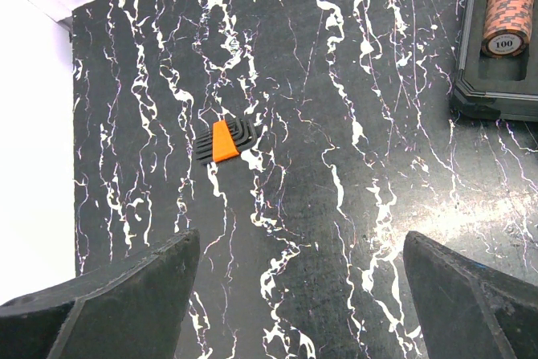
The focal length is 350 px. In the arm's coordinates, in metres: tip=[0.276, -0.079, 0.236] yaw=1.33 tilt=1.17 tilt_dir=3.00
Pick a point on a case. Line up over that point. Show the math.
Case: at (530, 87)
Going straight down, the gripper lands at: (351, 272)
Offset right in the image ≈ 0.171 m
Offset up in the image ≈ 0.155 m
Image right, in the arm's axes = (cos(yaw), sin(yaw)) = (cos(1.33), sin(1.33)) = (0.238, 0.971)
Image up, in the arm's axes = (-sin(yaw), cos(yaw)) = (-0.971, 0.238)
Move = offset right × image right + offset up × image up = 0.171 × (0.238, 0.971) + 0.155 × (-0.971, 0.238) = (-0.110, 0.203) m
Target = tip + move = (0.276, -0.079) + (-0.110, 0.203) = (0.166, 0.124) m
Length of the move = √((-0.110)² + 0.203²) = 0.231 m
Already lined up (within 0.02 m)? 0.231 ≥ 0.02, so no
